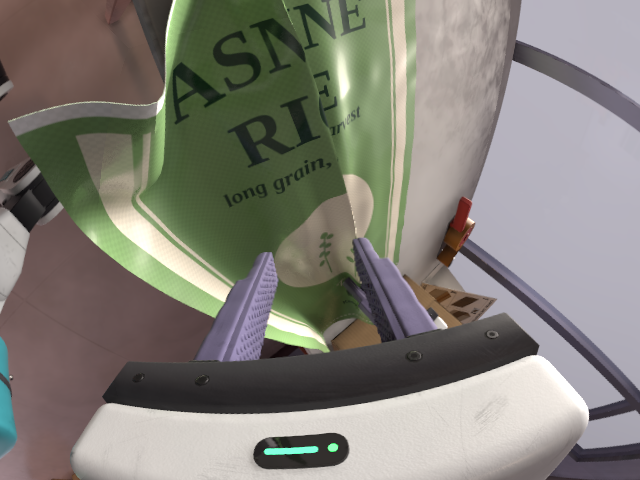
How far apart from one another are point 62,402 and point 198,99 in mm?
2041

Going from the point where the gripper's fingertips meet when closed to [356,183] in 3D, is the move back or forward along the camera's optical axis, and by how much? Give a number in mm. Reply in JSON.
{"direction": "forward", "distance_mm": 127}

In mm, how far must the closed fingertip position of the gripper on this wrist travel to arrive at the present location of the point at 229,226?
90

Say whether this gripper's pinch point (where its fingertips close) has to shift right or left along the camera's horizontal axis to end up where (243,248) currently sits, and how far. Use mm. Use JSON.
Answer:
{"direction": "left", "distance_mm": 71}

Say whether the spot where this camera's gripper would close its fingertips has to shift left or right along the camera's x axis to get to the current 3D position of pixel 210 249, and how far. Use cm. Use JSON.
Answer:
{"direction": "left", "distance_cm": 9.6}

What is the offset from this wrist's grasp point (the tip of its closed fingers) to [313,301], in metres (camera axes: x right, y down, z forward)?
(-0.006, 0.084, 0.242)

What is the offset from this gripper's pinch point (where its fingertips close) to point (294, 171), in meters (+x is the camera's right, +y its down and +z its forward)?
(-0.016, -0.069, 0.009)

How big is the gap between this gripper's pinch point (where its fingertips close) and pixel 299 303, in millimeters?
231

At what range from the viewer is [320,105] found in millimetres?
181

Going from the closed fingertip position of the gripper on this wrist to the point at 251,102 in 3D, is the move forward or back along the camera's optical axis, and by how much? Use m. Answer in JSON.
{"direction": "back", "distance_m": 0.040}

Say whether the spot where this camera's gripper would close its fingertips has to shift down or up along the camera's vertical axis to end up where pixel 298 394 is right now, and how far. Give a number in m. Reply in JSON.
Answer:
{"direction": "down", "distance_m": 0.022}

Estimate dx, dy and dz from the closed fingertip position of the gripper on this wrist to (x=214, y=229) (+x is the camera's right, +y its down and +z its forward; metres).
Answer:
(-0.088, -0.024, 0.030)

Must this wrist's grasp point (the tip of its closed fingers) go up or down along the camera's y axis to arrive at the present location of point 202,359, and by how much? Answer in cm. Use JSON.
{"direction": "down", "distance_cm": 3.0}

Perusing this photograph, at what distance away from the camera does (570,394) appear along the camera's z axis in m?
0.04

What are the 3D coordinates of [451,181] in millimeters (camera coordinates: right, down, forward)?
(292, -130, 573)

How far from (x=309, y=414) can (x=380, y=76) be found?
0.948 feet

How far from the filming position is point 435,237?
74.5 centimetres

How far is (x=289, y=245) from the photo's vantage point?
29.1 cm

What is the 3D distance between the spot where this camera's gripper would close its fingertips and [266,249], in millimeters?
96

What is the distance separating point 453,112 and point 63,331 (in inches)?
63.12
